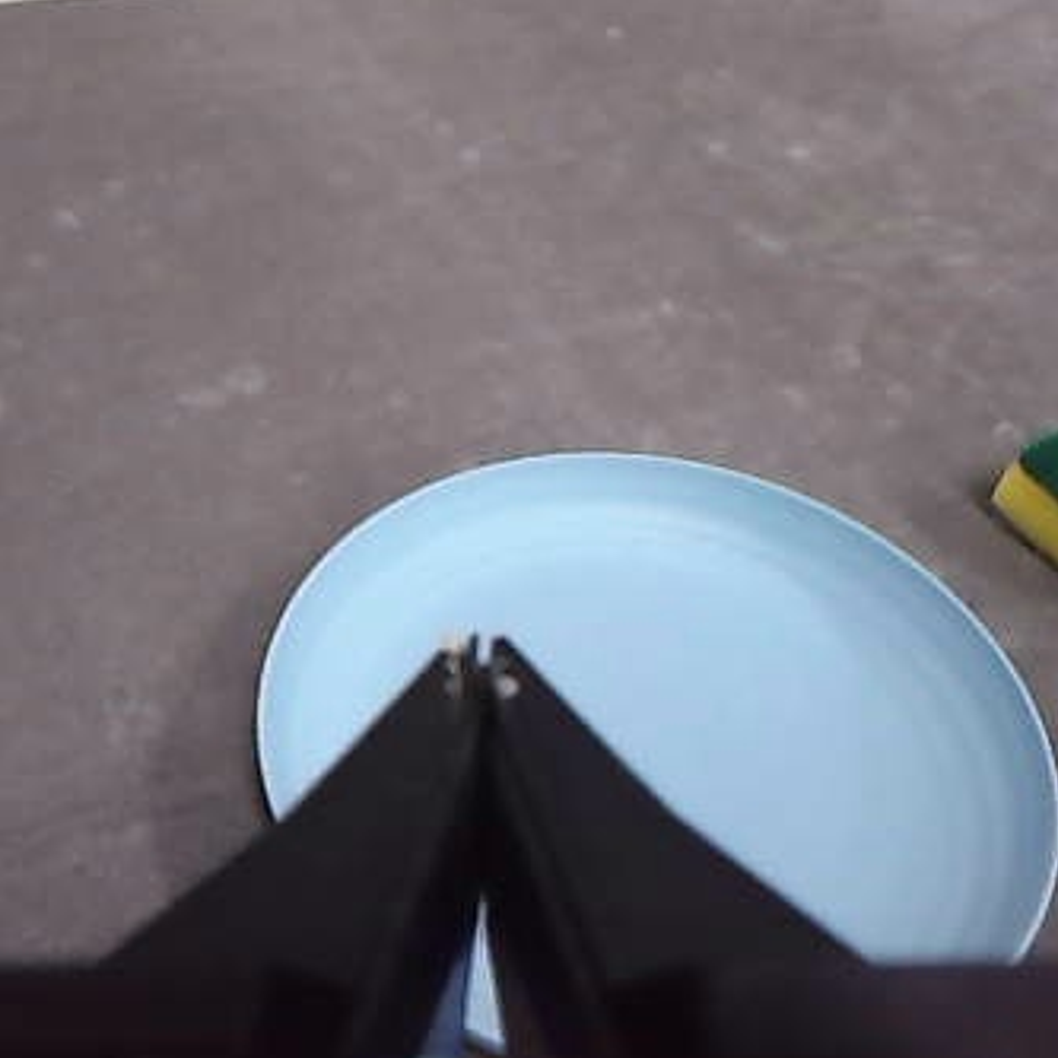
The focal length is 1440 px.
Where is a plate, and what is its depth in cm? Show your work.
Pixel: (805, 694)
Edges: (295, 591), (1055, 776)
Apparent size = sqrt((1055 - 295)^2 + (776 - 591)^2) = 782 px
Actual size ≈ 20.6 cm
Distance = focal length * actual size / apparent size = 1440 * 20.6 / 782 = 37.9 cm
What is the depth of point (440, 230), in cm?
60.9
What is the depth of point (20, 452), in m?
0.474
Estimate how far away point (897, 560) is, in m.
0.429
